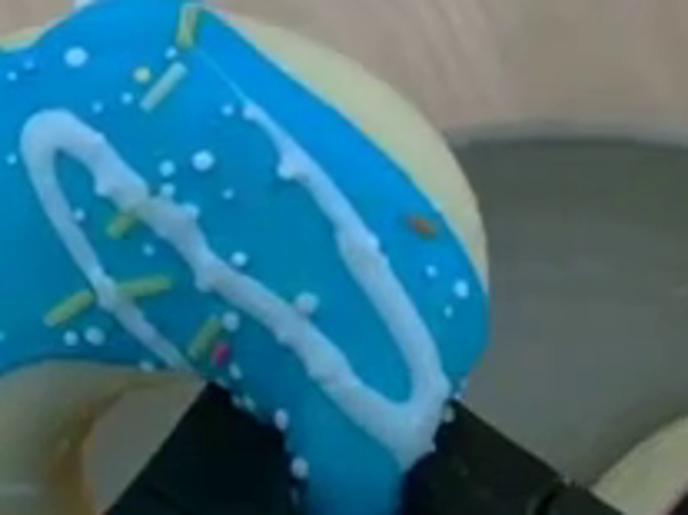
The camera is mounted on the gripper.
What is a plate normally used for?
A plate is normally used for holding or serving food.
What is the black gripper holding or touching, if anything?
A donut with blue icing
What's the depth of the blue sprinkled donut near (x=104, y=320) in this frame, in centimeters?
~8.4 cm
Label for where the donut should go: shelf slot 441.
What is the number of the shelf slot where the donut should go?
The donut should go in shelf slot 441.
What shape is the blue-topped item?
A ring with a hole
